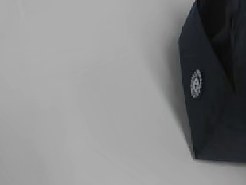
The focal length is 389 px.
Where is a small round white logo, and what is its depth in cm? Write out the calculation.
Location: (197, 83)
Opposite edges: (196, 69), (196, 98)
Size in pixels = 98 - 69 = 29 px
Actual size ≈ 3.1 cm
Depth = focal length · actual size / size in pixels = 389 · 3.1 / 29 = 41.6 cm
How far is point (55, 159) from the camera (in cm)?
42.0
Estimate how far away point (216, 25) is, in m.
0.396
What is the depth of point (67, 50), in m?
0.520
